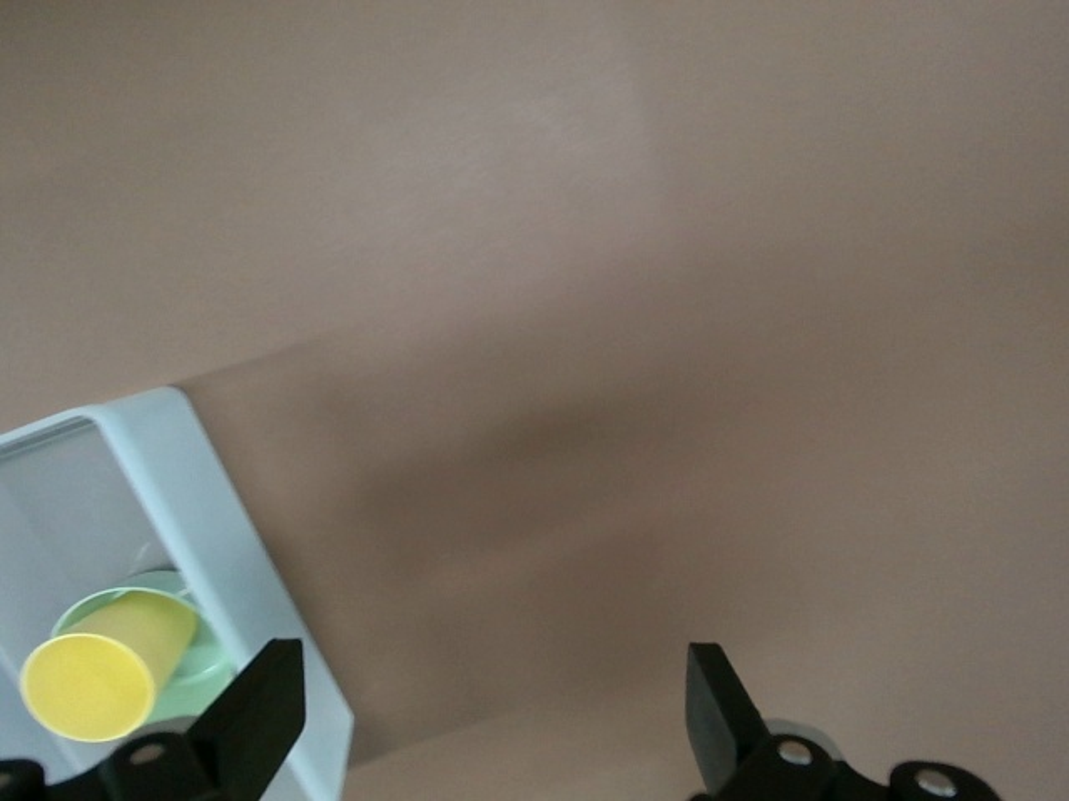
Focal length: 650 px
What's the minimum gripper opening that fits around the yellow cup at (x=94, y=680)? Reply in plain English.
Just about 6.7cm.
Please tell me the depth of the yellow cup at (x=94, y=680) as seen from the camera. Reply in plain English.
I'd estimate 39.5cm.
